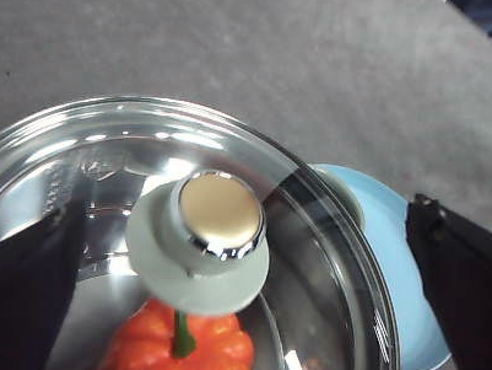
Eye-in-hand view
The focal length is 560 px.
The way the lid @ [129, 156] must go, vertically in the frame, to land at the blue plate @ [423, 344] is down.
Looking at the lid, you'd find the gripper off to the right in this shot.
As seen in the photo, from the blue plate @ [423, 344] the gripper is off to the left.
